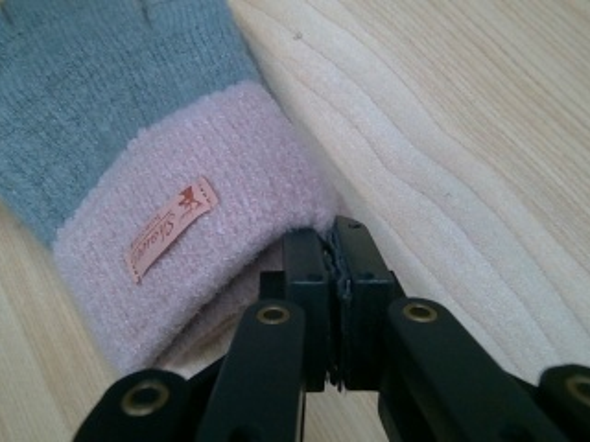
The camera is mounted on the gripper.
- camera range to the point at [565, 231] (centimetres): 14.4
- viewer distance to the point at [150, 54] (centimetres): 15.5
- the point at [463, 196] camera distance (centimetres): 14.9
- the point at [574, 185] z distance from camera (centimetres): 14.8
